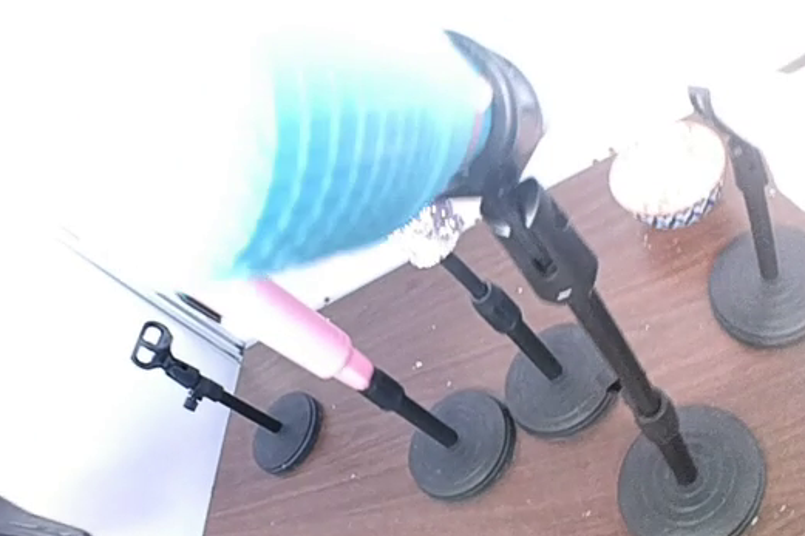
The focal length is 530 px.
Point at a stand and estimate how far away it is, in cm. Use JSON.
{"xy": [288, 433], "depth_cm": 64.3}
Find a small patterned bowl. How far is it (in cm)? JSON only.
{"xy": [668, 178], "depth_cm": 43.7}
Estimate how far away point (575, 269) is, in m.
0.149
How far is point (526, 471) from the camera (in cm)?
41.2
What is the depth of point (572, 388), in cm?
40.3
